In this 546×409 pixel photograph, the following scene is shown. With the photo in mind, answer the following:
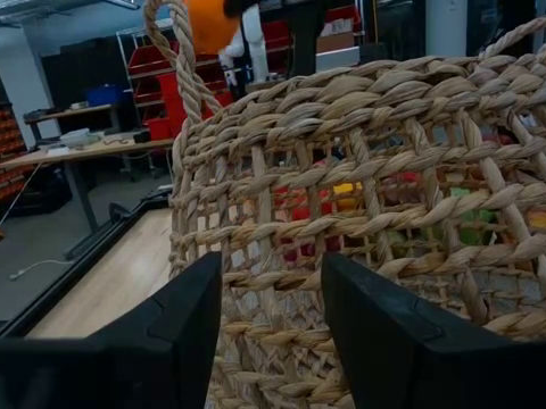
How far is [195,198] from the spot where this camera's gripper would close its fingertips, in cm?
7.8

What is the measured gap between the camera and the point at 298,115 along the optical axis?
155 mm

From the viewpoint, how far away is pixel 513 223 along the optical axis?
0.427 ft

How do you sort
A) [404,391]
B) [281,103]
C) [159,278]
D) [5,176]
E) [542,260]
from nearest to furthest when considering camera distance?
[404,391], [542,260], [281,103], [159,278], [5,176]

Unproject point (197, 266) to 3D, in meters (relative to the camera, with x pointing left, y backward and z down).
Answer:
(0.019, -0.091, 0.016)

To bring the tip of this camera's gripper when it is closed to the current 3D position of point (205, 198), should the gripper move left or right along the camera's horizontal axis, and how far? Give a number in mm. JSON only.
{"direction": "left", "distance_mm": 33}

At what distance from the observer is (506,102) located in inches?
5.58

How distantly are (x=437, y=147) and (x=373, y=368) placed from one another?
9.3 cm

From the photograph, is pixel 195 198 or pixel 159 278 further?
pixel 159 278

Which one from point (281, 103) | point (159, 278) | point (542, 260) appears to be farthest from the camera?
point (159, 278)

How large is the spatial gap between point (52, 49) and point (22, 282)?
11.163 feet

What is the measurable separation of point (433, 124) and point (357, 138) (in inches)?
1.13

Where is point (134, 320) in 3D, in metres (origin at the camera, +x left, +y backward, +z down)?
(0.025, -0.063, 0.021)

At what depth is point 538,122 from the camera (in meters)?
0.150

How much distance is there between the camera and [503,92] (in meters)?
0.145

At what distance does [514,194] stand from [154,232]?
0.607 m

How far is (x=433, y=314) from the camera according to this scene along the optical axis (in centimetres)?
6.9

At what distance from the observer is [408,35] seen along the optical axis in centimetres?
412.8

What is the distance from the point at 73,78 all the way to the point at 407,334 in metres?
5.258

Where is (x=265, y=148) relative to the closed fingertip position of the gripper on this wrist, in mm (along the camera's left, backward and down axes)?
(5, -50, -44)

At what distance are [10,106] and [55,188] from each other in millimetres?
1486

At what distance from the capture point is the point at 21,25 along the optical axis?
14.264 feet

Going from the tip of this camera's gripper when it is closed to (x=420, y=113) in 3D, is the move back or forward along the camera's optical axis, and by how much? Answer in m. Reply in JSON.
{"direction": "forward", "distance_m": 0.031}

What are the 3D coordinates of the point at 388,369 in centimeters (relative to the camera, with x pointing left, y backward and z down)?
(-2.1, -7.0, 3.1)

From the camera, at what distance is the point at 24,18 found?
4.312 m

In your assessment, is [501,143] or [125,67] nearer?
[501,143]

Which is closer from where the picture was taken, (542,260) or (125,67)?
(542,260)
